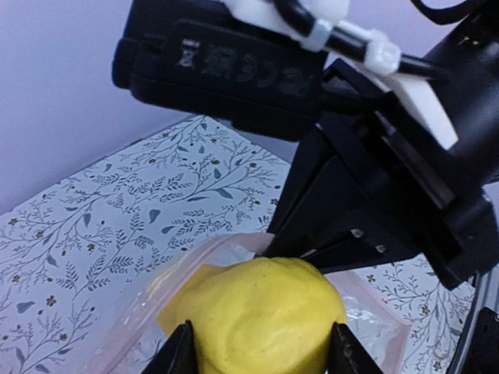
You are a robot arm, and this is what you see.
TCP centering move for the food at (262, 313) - right: 0.0 centimeters / up: 1.8 centimeters
